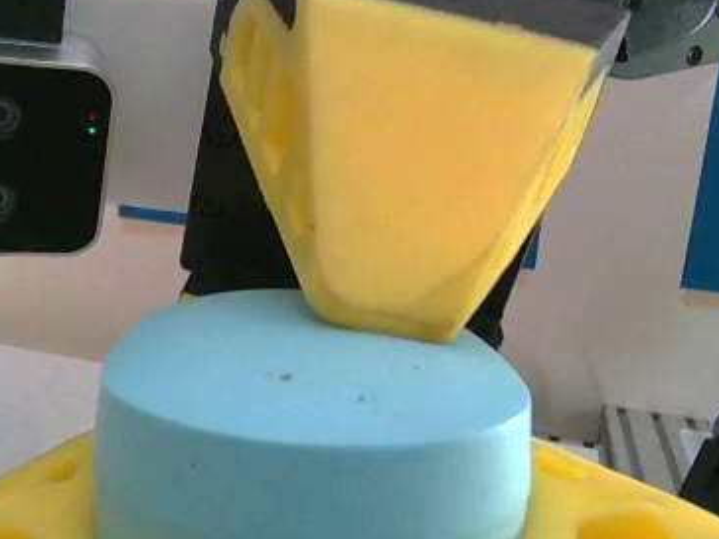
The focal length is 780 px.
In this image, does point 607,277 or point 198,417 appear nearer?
point 198,417

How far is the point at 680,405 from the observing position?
74.8 cm

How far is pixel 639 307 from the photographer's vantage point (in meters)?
0.721

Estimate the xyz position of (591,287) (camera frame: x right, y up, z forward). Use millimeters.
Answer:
(208, -14, 723)

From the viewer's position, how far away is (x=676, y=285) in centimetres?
70.8

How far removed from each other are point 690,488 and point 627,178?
1.079ft

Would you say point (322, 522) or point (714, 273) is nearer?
point (322, 522)

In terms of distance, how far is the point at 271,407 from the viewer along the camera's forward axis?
0.062 meters

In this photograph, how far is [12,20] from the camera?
13.7 cm

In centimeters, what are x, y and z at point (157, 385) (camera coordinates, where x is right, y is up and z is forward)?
(-1.7, -1.0, 6.4)

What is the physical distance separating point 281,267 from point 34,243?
0.165 ft

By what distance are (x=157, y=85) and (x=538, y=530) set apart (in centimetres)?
12.4

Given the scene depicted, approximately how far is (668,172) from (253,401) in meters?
0.677

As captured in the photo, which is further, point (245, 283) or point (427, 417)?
point (245, 283)

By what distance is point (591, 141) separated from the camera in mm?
676

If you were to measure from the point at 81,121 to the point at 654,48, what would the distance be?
0.168 meters

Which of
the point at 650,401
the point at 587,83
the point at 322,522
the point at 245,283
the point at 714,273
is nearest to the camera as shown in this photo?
the point at 322,522

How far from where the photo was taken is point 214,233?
15.6 centimetres

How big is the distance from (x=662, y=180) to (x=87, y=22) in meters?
0.614

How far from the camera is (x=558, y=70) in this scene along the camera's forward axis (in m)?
0.082

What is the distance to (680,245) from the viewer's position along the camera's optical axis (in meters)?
0.695

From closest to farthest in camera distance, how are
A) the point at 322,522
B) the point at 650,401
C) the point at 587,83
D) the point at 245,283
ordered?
the point at 322,522, the point at 587,83, the point at 245,283, the point at 650,401

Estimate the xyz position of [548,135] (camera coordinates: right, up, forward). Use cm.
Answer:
(1.9, 1.4, 8.0)
